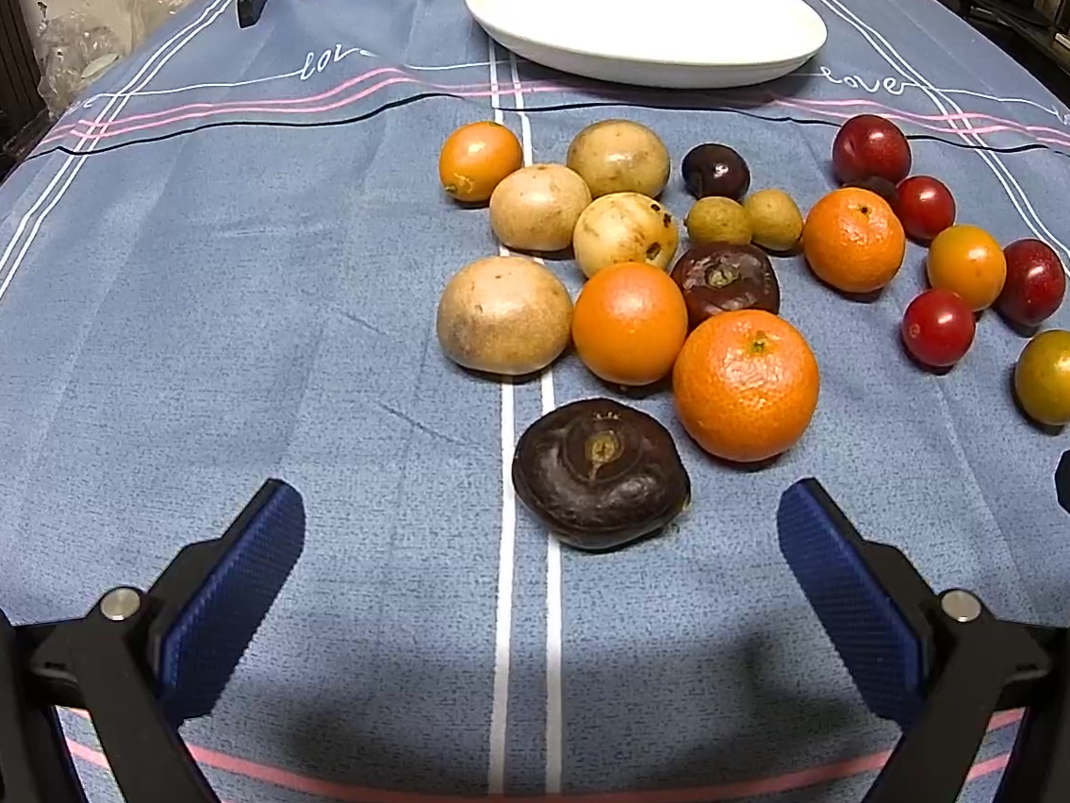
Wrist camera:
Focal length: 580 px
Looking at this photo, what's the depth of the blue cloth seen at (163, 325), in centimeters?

21.2 cm

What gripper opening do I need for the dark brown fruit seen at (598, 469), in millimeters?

44 mm

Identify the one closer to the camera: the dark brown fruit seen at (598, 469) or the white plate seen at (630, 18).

the dark brown fruit

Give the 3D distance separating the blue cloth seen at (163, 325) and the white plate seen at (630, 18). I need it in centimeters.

37.0 cm

